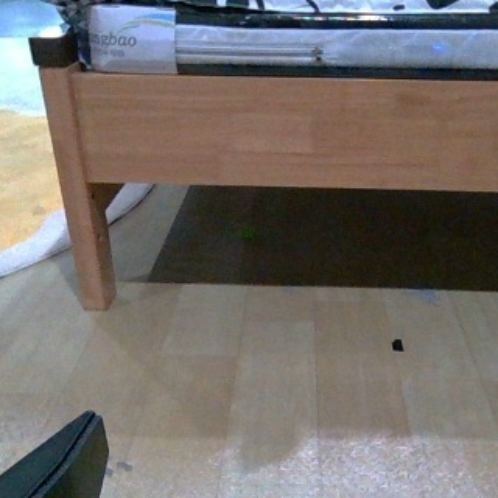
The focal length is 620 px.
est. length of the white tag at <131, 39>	11.8cm.
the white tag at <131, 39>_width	8.3cm.
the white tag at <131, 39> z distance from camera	84.0cm.
